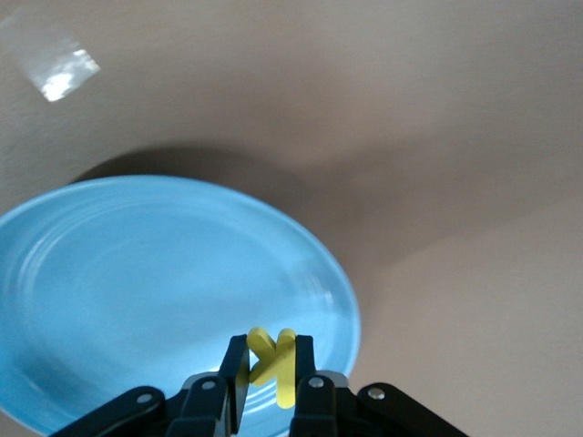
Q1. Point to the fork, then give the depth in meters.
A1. I don't see a fork.

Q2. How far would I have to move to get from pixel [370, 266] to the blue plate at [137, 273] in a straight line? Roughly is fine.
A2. around 0.12m

